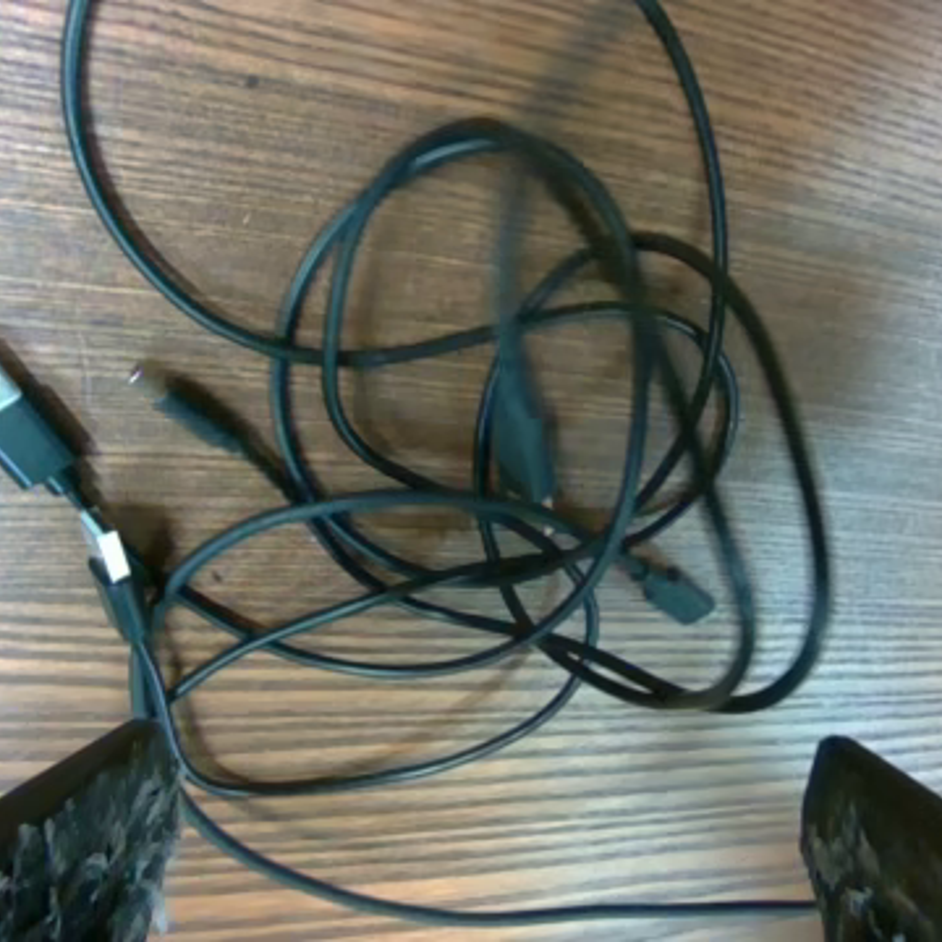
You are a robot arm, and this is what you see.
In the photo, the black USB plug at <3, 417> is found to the left of the gripper.
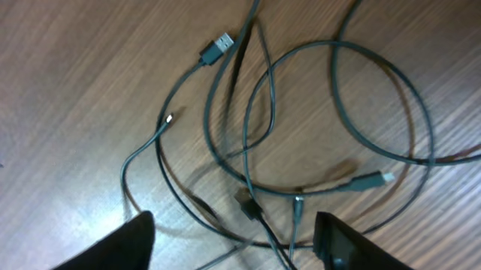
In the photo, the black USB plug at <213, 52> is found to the left of the gripper.
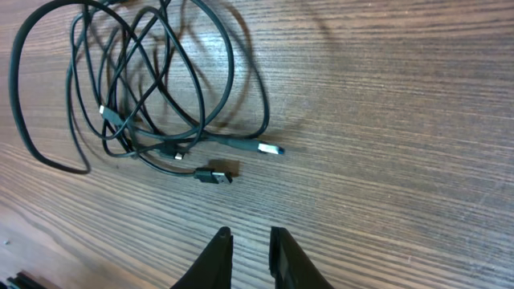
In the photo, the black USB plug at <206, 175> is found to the left of the gripper.
